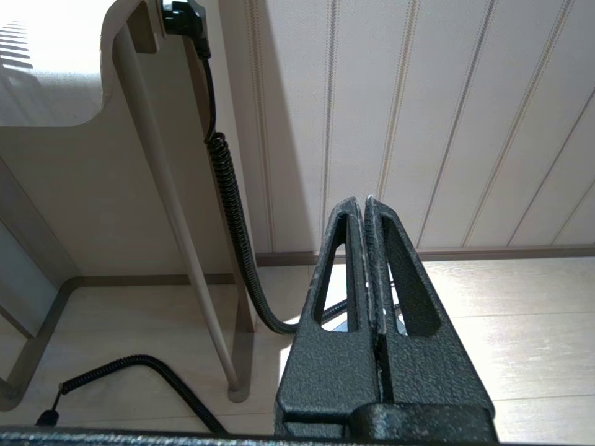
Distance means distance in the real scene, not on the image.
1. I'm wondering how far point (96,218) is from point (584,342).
Roughly 45.2 inches
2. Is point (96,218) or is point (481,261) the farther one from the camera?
Point (481,261)
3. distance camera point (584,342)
Roughly 34.8 inches
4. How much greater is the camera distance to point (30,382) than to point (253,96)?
Roughly 8.0 inches
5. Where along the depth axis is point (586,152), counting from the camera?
Roughly 30.2 inches
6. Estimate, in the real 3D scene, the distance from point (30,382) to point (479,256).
Roughly 43.2 inches
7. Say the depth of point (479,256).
Roughly 40.8 inches
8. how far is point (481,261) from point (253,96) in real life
Roughly 29.2 inches
